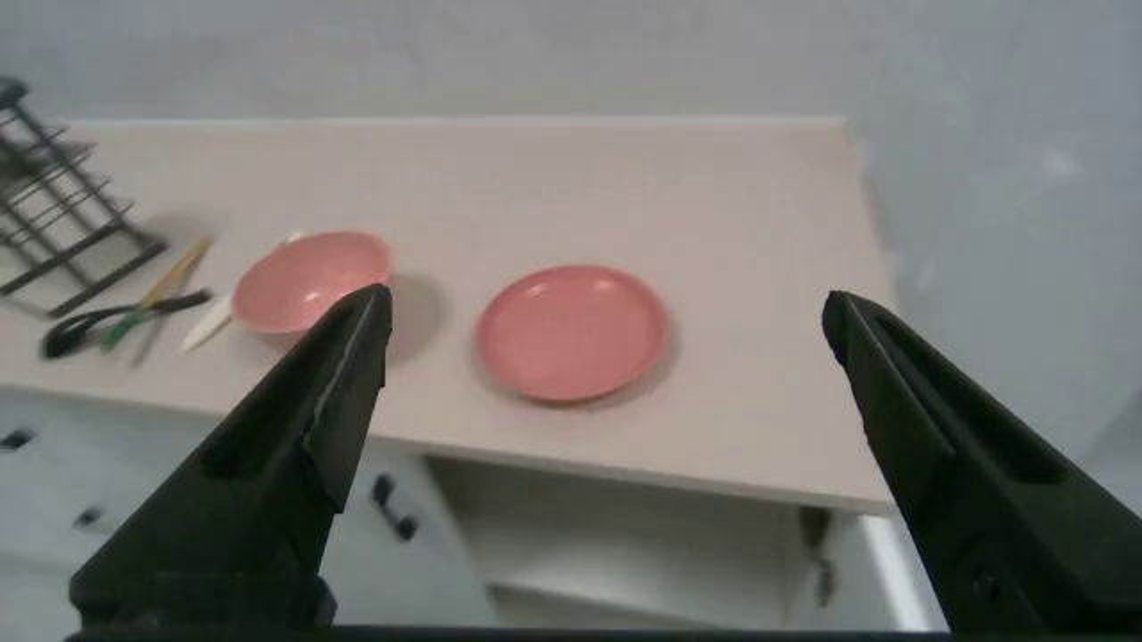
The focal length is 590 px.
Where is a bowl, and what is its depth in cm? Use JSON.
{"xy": [323, 266], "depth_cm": 59.8}
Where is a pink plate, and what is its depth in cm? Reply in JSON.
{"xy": [573, 327], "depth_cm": 56.5}
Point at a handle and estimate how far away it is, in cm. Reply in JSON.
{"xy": [402, 523], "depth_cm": 64.5}
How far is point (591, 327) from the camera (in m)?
0.562
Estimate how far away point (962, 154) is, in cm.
82.2
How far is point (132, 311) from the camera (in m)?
0.630
